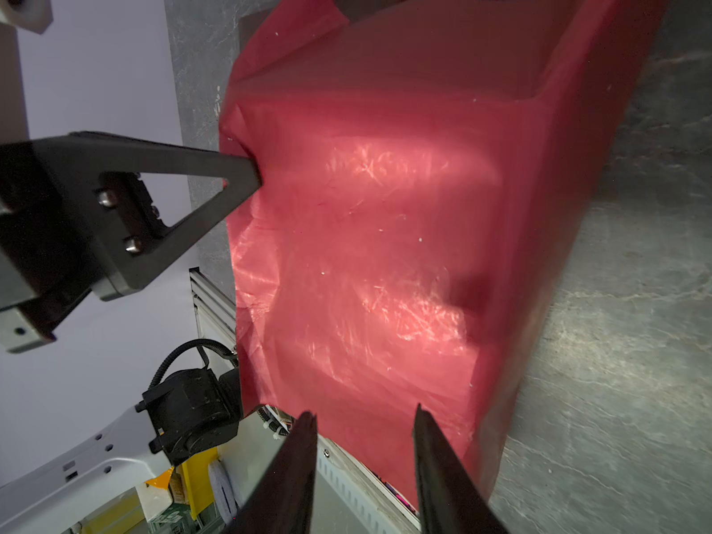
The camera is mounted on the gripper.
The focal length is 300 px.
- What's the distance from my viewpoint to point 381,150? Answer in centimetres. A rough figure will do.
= 11
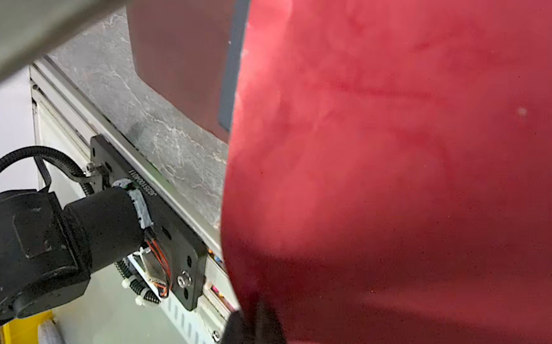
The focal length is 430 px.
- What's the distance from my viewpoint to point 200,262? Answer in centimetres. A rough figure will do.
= 36
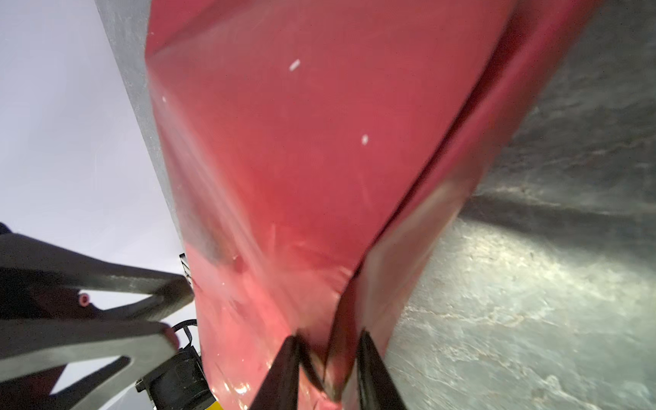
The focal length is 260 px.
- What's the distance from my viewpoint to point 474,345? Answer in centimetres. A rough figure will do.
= 13
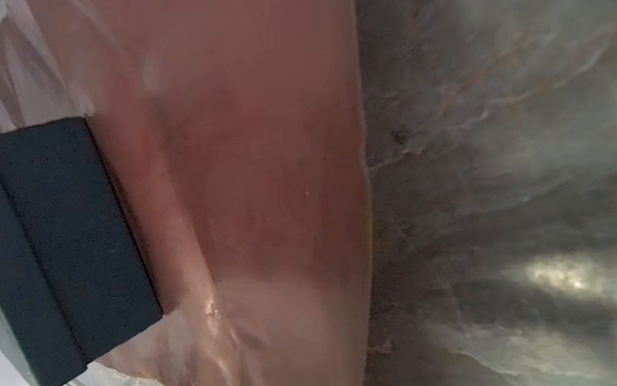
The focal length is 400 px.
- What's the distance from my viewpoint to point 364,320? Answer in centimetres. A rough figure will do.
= 14
